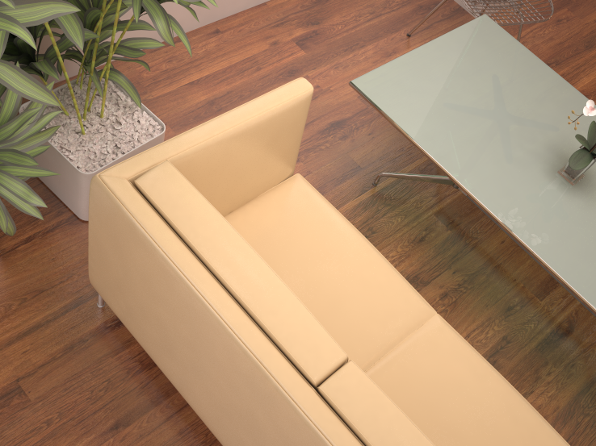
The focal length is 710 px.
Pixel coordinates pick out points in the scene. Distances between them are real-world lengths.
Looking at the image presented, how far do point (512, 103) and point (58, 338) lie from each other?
2092mm

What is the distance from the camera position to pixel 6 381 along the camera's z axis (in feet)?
7.99

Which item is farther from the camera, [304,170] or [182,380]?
[304,170]

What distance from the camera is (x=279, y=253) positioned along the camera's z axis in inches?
99.5

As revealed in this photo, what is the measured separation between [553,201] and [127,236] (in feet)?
5.49

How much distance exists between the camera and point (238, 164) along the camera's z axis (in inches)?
96.5

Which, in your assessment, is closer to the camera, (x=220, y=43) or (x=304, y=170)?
(x=304, y=170)

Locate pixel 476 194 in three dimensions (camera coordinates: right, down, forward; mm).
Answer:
(676, -104, 2740)

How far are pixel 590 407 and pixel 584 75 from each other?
2201mm

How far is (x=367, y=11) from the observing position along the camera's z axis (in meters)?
4.22

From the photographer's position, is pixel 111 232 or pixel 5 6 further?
pixel 111 232

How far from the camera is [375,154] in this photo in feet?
11.6

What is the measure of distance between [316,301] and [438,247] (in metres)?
1.04

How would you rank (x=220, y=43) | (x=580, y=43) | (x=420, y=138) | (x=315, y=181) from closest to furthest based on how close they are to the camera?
(x=420, y=138) → (x=315, y=181) → (x=220, y=43) → (x=580, y=43)

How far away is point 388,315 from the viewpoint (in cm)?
249

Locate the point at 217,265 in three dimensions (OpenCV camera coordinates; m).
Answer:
(-0.22, 0.12, 1.96)

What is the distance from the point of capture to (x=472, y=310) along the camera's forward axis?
123 inches

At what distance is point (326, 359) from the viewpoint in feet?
6.09

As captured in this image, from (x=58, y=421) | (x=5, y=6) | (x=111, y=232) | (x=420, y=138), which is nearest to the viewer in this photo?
(x=5, y=6)

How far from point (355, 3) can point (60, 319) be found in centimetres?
259

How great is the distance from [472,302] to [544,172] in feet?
2.09

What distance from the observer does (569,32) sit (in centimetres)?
459

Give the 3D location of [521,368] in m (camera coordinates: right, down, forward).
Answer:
(0.94, 0.62, 3.00)
